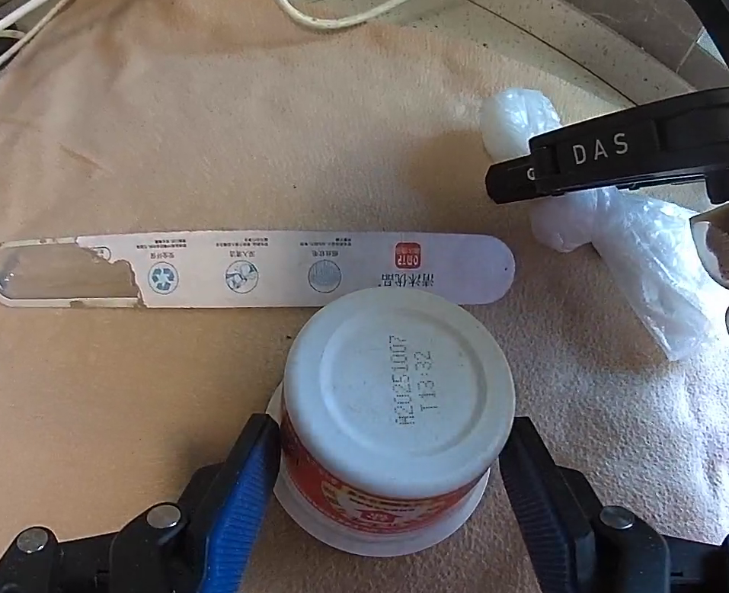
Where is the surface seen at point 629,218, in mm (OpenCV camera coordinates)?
(113, -34, 178)

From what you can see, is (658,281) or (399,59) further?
(399,59)

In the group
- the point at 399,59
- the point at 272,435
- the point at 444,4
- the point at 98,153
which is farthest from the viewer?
the point at 444,4

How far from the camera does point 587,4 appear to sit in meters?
0.33

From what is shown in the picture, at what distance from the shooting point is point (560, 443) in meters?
0.16

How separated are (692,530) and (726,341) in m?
0.10

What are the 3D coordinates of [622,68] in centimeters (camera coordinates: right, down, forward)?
(22.5, -20.4, 33.5)

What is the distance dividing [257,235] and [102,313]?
0.229 feet

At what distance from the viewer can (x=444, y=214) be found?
0.21m

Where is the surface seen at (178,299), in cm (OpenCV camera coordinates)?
(-7.0, 0.1, 16.9)

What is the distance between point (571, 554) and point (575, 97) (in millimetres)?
302

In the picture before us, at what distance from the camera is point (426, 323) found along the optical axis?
4.53 inches

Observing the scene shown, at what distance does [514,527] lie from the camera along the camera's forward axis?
137 millimetres

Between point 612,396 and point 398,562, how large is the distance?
10.7 cm

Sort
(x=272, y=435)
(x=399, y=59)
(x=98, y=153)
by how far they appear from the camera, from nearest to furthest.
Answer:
(x=272, y=435), (x=98, y=153), (x=399, y=59)

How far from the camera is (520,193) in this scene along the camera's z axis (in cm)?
18.1

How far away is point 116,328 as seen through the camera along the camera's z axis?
16.2cm

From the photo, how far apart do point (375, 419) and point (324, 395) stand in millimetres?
12

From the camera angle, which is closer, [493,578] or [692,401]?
[493,578]

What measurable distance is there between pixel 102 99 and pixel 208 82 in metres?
0.07

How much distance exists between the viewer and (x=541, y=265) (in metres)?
0.21

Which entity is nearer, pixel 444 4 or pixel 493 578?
pixel 493 578

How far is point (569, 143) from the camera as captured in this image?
123mm
